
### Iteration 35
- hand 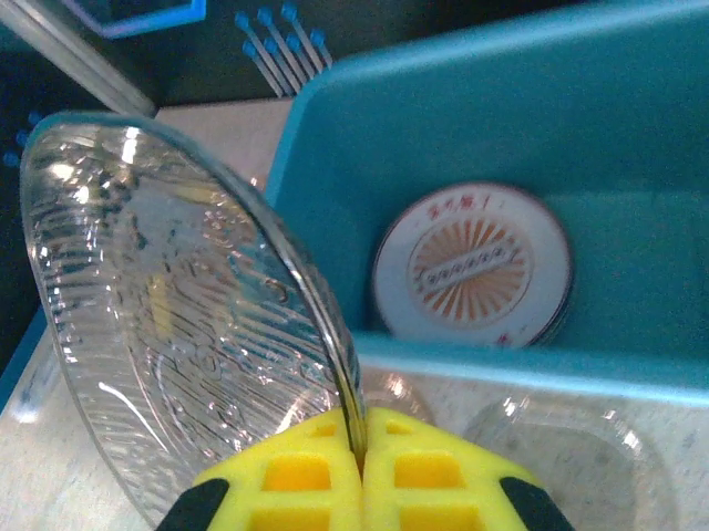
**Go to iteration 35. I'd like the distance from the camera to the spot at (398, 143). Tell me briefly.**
It's 37.5cm away.

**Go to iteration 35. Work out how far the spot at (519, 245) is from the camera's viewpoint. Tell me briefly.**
Depth: 38.3cm.


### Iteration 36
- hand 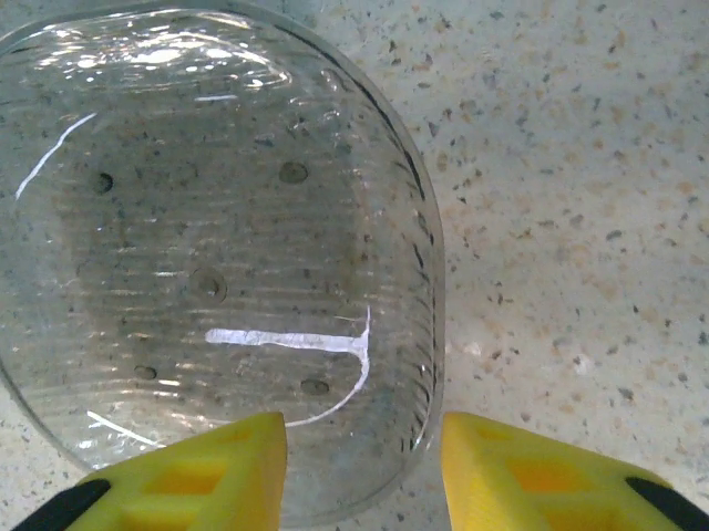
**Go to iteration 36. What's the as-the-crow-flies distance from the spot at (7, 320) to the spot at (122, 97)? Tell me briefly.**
It's about 10.1cm.

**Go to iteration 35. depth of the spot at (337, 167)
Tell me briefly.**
About 36.6cm.

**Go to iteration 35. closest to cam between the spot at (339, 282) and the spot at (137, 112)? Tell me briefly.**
The spot at (339, 282) is nearer the lens.

